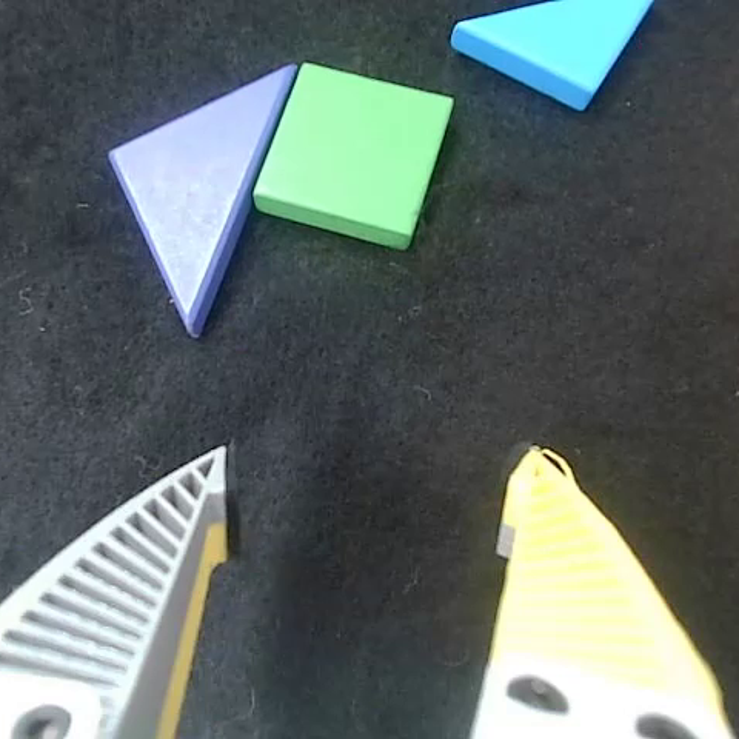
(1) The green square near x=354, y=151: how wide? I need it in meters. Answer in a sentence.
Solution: The real width of the green square near x=354, y=151 is roughly 0.04 meters.
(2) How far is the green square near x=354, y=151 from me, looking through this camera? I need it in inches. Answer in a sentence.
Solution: The distance from the camera to the green square near x=354, y=151 is 6 inches.
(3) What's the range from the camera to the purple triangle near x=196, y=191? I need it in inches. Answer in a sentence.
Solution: The depth of the purple triangle near x=196, y=191 is 6 inches.
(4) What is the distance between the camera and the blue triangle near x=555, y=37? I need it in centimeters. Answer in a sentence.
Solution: In camera coordinates, the blue triangle near x=555, y=37 has a depth of 16 centimeters.
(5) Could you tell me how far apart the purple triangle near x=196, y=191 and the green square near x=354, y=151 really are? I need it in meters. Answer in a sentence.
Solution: In the real scene, the purple triangle near x=196, y=191 and the green square near x=354, y=151 are separated by 0.04 meters, point to point.
